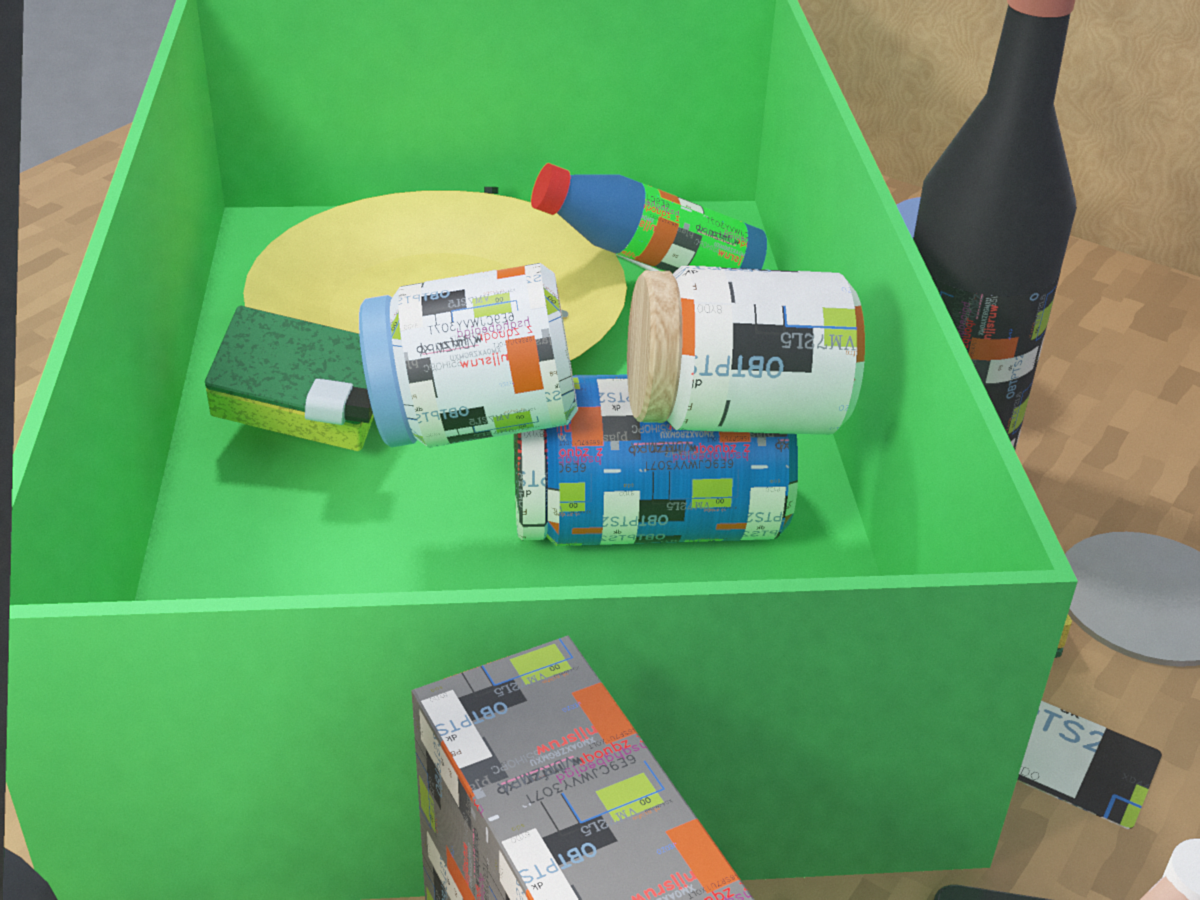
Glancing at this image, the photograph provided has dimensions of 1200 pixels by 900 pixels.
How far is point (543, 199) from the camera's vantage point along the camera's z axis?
3.094 feet

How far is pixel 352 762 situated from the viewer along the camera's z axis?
1.918 feet

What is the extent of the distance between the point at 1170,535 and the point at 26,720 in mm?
602

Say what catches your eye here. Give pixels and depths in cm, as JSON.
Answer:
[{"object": "card", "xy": [1088, 765], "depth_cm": 70.7}]

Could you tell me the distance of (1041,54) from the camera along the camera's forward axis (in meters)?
0.70

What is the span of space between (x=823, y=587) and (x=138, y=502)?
39.8cm

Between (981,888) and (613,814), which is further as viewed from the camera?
(981,888)

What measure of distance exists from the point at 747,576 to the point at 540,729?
1.040ft

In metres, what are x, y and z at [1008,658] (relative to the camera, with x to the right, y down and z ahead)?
(0.156, 0.080, 0.579)

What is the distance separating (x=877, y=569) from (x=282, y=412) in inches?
13.14

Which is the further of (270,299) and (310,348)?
(270,299)

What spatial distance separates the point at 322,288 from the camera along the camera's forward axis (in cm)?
99.1

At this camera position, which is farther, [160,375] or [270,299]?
[270,299]

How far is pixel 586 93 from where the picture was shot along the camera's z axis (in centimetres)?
106.0

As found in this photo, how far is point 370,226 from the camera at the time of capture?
3.410 feet

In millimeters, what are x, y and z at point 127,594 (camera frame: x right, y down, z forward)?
(-236, 72, 755)

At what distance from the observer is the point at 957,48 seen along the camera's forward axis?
108.2 centimetres

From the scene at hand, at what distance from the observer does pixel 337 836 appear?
611 mm
